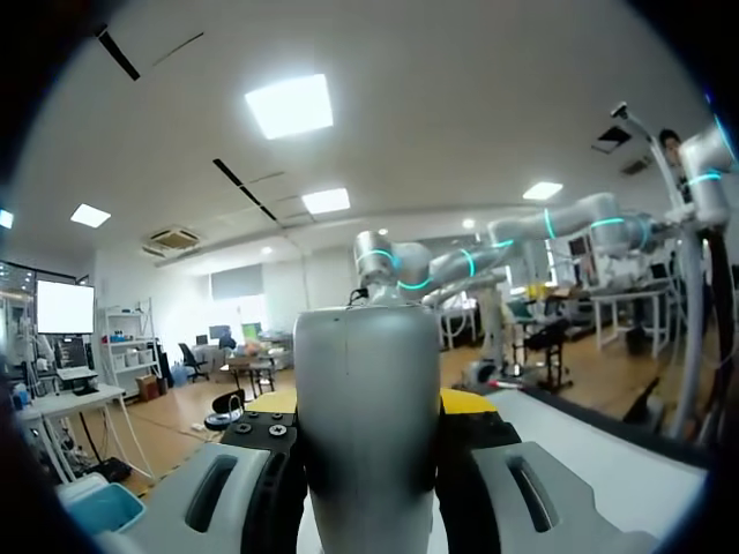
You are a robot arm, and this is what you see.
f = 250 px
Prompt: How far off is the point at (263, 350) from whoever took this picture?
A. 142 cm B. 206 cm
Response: B

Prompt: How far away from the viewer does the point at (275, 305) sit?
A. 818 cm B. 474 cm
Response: B

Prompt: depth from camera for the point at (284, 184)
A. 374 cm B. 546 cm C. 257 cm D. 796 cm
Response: C

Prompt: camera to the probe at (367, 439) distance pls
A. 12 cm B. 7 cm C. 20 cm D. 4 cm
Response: B

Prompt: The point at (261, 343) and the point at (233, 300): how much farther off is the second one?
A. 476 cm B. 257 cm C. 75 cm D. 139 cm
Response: B

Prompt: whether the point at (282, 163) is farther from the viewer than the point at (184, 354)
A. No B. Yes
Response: A

